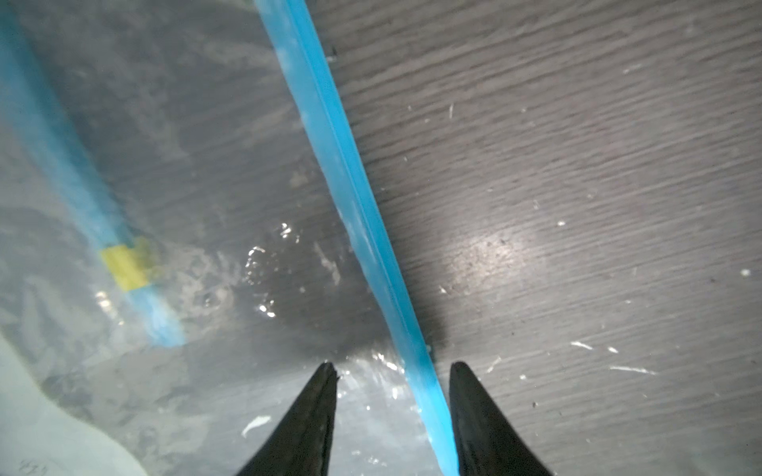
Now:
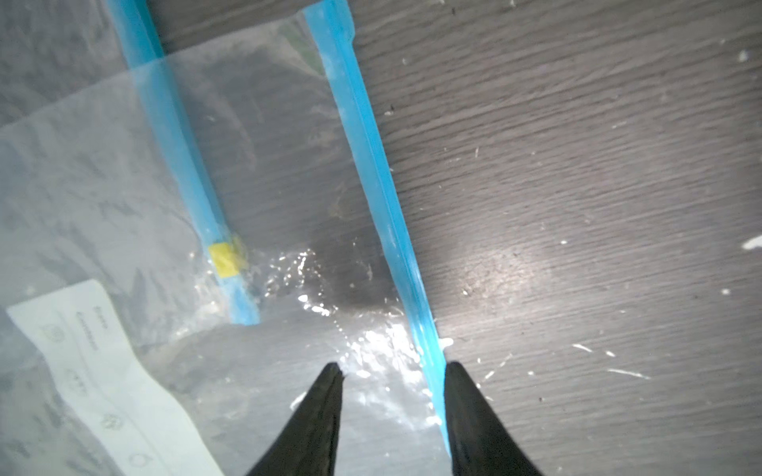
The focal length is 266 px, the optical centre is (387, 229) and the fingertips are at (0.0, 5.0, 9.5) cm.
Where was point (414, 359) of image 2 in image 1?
[398, 372]
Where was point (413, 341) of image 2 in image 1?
[395, 350]
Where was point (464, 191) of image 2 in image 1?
[437, 163]
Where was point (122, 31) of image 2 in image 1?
out of view
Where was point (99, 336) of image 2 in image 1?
out of view
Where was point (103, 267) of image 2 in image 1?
out of view
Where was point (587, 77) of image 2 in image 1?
[592, 2]
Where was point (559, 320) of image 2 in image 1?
[555, 316]
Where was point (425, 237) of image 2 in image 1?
[390, 225]
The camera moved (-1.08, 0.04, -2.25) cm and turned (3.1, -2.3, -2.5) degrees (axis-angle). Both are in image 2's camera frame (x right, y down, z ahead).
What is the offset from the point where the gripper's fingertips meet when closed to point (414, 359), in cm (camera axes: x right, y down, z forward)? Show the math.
Same point in image 1: (398, 372)
Lens distortion: small
Corrected for the turn = (398, 372) rotated by (-3.1, 2.3, 2.5) degrees = (402, 392)
Parallax in y = 392 - 359 = 33 px
Pixels from centre = 392 - 229 = 163 px
Depth = (focal length * move down - pixels from centre * move ahead) / parallax = (266 * 0.04 - 163 * (-2.25)) / 33 = (10.64 - (-366.75)) / 33 = 377.39 / 33 = 11.4 cm
Right of the camera ≈ 1.2 cm
Down from the camera ≈ 5.3 cm
From the fingertips = (right, down, depth) - fingertips = (1.2, 5.3, 11.4) - (0.0, 5.0, 9.5) = (1.2, 0.3, 1.9) cm
Between the fingers? no
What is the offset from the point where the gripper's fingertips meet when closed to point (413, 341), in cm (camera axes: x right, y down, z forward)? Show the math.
Same point in image 1: (395, 350)
Lens distortion: small
Corrected for the turn = (395, 350) rotated by (-3.1, 2.3, 2.5) degrees = (400, 369)
Parallax in y = 369 - 341 = 28 px
Pixels from centre = 369 - 229 = 140 px
Depth = (focal length * move down - pixels from centre * move ahead) / parallax = (266 * 0.04 - 140 * (-2.25)) / 28 = (10.64 - (-315)) / 28 = 325.64 / 28 = 11.6 cm
Right of the camera ≈ 1.1 cm
Down from the camera ≈ 4.6 cm
From the fingertips = (right, down, depth) - fingertips = (1.1, 4.6, 11.6) - (0.0, 5.0, 9.5) = (1.1, -0.4, 2.1) cm
Between the fingers? no
